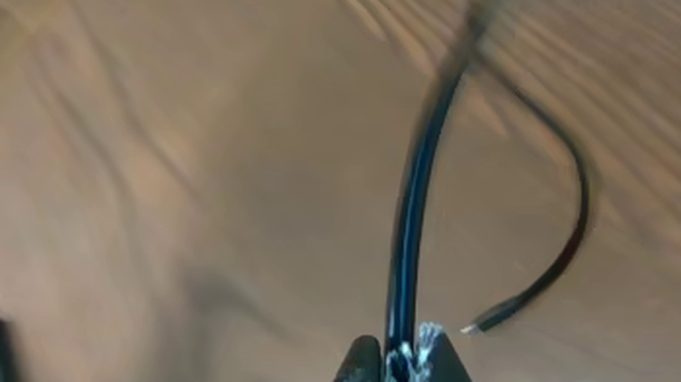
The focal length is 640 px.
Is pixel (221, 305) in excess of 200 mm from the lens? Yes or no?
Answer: yes
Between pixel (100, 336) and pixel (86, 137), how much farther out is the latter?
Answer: about 119 mm
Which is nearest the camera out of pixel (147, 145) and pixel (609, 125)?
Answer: pixel (609, 125)
